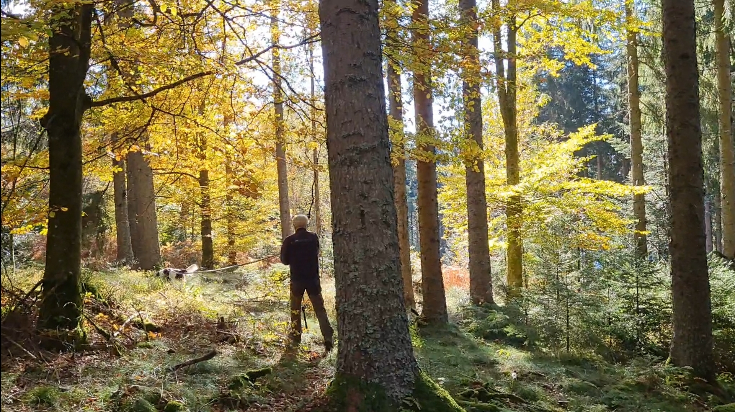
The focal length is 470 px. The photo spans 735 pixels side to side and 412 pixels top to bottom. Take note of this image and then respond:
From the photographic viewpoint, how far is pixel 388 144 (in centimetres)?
373

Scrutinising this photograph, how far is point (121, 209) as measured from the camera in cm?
1262

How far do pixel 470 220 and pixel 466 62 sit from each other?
5.33 meters

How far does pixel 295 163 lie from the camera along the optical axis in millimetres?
7781

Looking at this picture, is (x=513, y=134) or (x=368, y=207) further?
(x=513, y=134)

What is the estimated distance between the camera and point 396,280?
3.63 m

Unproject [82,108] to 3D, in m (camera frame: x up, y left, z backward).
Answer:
(1.16, 3.38, -5.56)

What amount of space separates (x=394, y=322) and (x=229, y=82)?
5.47 meters

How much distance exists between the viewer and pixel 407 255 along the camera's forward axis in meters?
10.3

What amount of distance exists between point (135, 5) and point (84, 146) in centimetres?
334

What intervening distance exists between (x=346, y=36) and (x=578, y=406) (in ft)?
14.5

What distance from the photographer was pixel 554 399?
5191mm

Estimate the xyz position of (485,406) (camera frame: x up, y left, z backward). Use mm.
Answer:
(-1841, -1083, -4293)

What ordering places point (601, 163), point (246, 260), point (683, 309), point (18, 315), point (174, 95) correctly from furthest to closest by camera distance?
1. point (601, 163)
2. point (246, 260)
3. point (174, 95)
4. point (683, 309)
5. point (18, 315)

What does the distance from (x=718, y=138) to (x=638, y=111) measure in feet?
16.6

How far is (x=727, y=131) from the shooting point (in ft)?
40.7

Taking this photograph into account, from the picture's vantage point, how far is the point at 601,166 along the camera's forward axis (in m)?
40.3

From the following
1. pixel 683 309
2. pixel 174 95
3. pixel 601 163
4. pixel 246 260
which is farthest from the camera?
pixel 601 163

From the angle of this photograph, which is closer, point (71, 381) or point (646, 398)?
point (71, 381)

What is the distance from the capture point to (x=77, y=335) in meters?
4.96

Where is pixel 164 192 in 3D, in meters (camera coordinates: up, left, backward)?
(0.52, 7.76, -17.89)

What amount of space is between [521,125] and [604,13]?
932cm

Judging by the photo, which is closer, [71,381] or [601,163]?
[71,381]
